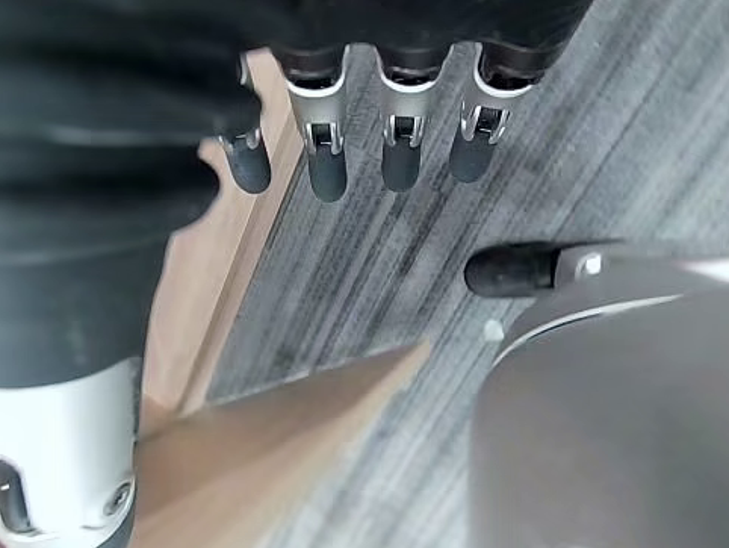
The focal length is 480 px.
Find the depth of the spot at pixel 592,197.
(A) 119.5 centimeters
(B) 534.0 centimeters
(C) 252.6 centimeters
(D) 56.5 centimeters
D
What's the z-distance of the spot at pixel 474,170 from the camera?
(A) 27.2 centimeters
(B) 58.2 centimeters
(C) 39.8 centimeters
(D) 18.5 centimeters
D
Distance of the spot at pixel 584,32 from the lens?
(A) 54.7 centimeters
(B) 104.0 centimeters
A
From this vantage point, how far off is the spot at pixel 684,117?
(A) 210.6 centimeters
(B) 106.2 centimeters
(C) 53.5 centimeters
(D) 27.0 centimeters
C
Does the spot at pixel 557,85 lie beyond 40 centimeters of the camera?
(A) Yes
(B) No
A
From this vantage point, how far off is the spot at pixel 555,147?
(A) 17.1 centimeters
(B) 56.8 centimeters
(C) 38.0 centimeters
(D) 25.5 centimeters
B
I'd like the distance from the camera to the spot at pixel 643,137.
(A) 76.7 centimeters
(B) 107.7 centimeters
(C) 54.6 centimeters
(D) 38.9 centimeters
C
